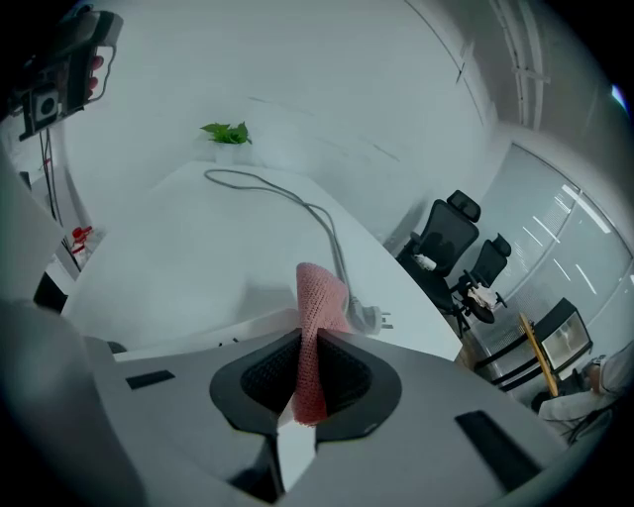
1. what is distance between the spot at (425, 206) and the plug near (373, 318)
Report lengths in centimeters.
177.4 cm
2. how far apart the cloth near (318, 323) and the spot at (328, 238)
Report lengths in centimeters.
23.2 cm
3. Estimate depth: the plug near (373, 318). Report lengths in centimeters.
15.9 cm
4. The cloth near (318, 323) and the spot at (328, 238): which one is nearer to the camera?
The cloth near (318, 323)
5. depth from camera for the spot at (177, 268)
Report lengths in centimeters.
15.0 cm
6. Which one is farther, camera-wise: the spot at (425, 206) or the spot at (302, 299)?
The spot at (425, 206)
